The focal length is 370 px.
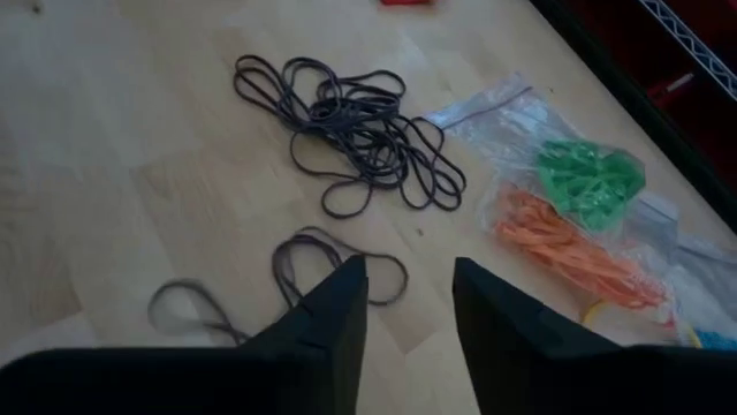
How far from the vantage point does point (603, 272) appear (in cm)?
25.5

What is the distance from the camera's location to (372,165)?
0.266 metres

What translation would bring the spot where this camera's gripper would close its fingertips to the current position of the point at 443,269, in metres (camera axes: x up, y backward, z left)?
(-0.022, -0.144, -0.038)

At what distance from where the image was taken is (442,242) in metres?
0.263

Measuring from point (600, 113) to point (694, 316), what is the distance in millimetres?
216

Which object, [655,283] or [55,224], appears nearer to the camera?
[55,224]

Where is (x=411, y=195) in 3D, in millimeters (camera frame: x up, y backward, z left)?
(10, -271, -29)

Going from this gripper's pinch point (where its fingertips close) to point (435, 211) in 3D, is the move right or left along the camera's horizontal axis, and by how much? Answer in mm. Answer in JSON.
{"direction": "right", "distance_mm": 36}

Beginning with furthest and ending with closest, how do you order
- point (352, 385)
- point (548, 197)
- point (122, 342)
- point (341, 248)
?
point (548, 197), point (341, 248), point (122, 342), point (352, 385)

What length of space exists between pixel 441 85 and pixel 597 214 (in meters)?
0.166

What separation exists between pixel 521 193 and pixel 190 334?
0.236 m

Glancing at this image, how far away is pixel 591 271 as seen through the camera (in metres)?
0.258

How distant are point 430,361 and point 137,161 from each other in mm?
210

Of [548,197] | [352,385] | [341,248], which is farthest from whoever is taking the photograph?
[548,197]

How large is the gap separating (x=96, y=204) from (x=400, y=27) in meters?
0.287

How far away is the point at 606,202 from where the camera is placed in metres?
0.263

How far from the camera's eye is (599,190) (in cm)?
26.5

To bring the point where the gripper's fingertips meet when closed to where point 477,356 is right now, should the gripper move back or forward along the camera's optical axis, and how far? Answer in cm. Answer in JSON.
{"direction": "back", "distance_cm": 2.6}

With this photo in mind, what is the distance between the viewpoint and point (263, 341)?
0.199ft

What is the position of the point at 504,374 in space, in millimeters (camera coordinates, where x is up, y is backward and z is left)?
(-31, -70, -25)

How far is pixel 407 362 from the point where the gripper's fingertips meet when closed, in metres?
0.131

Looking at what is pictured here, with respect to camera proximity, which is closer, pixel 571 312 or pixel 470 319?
pixel 470 319

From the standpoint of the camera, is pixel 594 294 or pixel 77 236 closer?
pixel 77 236

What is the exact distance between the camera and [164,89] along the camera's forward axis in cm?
24.4

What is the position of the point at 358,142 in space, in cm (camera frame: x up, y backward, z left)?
(4.9, -27.1, 1.0)

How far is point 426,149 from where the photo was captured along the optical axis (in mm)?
295

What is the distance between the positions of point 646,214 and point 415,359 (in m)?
0.271
